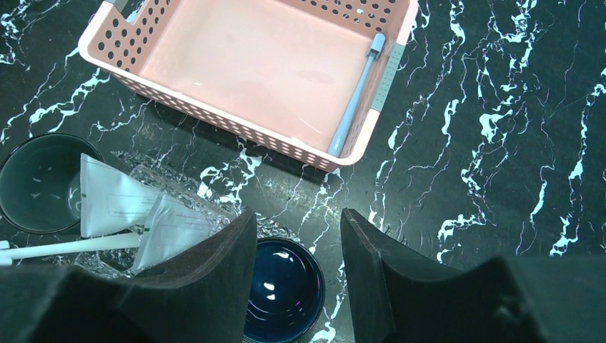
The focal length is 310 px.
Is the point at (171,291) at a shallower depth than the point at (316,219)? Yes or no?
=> Yes.
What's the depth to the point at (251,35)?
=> 398 mm.
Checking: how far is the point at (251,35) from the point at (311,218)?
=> 245 mm.
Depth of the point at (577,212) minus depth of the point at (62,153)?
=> 84 mm.
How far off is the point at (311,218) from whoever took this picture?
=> 361 mm.
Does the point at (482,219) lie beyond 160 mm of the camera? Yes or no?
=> Yes.
